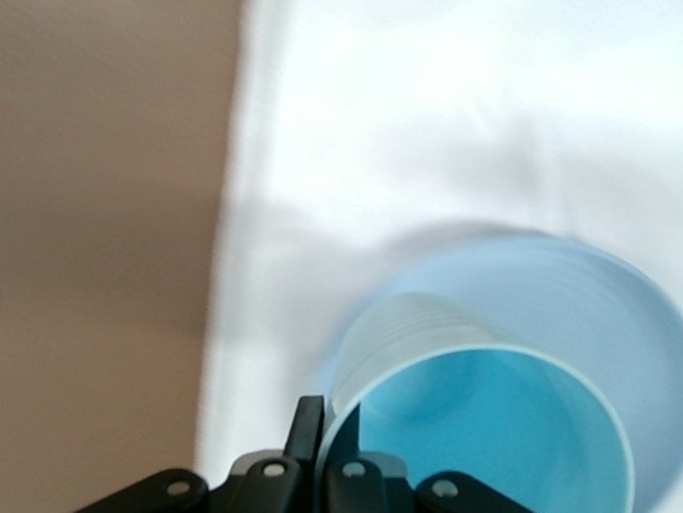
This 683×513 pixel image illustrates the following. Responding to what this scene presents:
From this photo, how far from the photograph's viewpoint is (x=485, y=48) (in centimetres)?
23.8

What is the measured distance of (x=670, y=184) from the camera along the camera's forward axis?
25.4 centimetres

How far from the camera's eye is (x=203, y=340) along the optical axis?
0.949 feet

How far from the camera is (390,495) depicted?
117mm

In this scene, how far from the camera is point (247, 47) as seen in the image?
0.24m

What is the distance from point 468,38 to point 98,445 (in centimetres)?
28.7

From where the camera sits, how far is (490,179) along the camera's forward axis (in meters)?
0.26

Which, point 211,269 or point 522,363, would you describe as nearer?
point 522,363

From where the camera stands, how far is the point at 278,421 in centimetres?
30.1

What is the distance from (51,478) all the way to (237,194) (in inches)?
7.92

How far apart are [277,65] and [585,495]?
20.2 cm

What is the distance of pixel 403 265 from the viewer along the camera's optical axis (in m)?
0.27

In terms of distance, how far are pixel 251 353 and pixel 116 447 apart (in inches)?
3.88

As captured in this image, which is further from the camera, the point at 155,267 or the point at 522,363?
the point at 155,267

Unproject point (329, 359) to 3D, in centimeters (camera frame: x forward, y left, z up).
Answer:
(28.7, 0.6, -5.3)

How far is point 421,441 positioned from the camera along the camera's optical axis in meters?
0.21

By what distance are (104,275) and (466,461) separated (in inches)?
7.74

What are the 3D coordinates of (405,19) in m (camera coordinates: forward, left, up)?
(0.236, -0.028, 0.104)

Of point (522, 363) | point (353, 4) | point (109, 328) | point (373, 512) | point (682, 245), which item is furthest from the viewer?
point (109, 328)

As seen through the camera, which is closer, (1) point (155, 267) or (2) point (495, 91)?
(2) point (495, 91)

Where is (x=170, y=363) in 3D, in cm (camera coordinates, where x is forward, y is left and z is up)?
(29.4, 9.0, -5.6)

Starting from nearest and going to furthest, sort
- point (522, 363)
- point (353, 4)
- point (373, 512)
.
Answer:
point (373, 512) < point (522, 363) < point (353, 4)

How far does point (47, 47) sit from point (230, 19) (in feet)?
0.28
